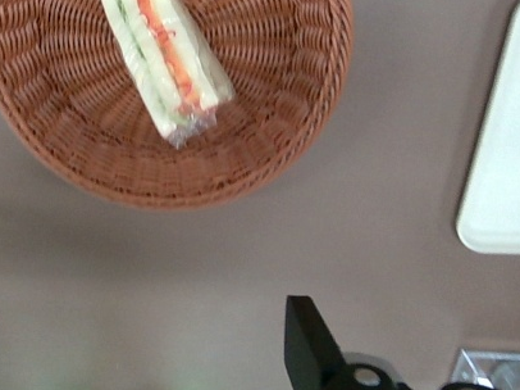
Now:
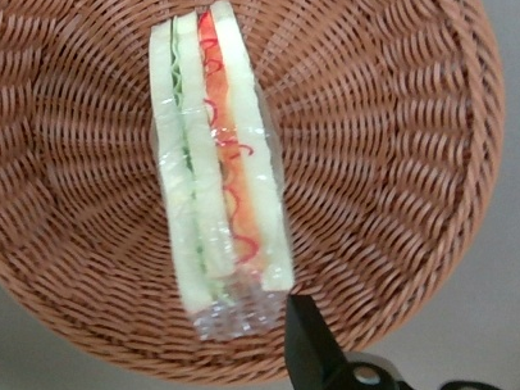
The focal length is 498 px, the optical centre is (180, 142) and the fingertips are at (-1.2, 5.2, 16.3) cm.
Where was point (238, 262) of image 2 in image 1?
[183, 98]
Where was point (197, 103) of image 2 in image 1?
[136, 16]
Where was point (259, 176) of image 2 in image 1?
[182, 45]
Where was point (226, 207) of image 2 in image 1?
[169, 71]
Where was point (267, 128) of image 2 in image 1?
[180, 15]
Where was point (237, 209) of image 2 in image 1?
[175, 70]
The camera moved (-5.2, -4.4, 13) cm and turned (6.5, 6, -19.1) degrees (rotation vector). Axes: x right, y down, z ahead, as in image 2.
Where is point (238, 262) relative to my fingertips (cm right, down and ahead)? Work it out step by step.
In image 1: (183, 98)
Lens distortion: small
Without the rotation = (183, 98) rotated by (-6.5, -6, 19.1) degrees = (137, 148)
Disparity in y = 148 - 262 = -114 px
Pixels from centre = 148 - 142 = 6 px
Depth = (focal length * move down - pixels from centre * move ahead) / disparity = (498 * (-4.4) - 6 * 13) / (-114) = (-2191.2 - 78) / (-114) = -2269.2 / (-114) = 19.9 cm
Right of the camera = (x - centre x) * depth / focal length = (238 - 180) * 19.9 / 498 = 2.3 cm
Down from the camera = (y - centre y) * depth / focal length = (262 - 142) * 19.9 / 498 = 4.8 cm
Offset = (right, down, depth) - fingertips = (2.3, 4.8, 19.9) - (-1.2, 5.2, 16.3) = (3.5, -0.4, 3.6) cm
Would closing now pinch that exact spot? no
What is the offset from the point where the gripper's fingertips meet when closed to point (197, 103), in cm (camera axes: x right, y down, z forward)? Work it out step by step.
In image 1: (136, 16)
Lens distortion: small
Without the rotation = (136, 16) rotated by (-6.5, -6, 19.1) degrees = (119, 57)
Disparity in x = 119 - 197 = -78 px
Pixels from centre = 119 - 180 = -61 px
Depth = (focal length * move right - pixels from centre * move ahead) / disparity = (498 * (-5.2) - (-61) * 13) / (-78) = (-2589.6 - (-793)) / (-78) = -1796.6 / (-78) = 23.0 cm
Right of the camera = (x - centre x) * depth / focal length = (197 - 180) * 23.0 / 498 = 0.8 cm
Down from the camera = (y - centre y) * depth / focal length = (103 - 142) * 23.0 / 498 = -1.8 cm
Offset = (right, down, depth) - fingertips = (0.8, -1.8, 23.0) - (-1.2, 5.2, 16.3) = (2.0, -7.0, 6.7) cm
Would closing now pinch that exact spot? no
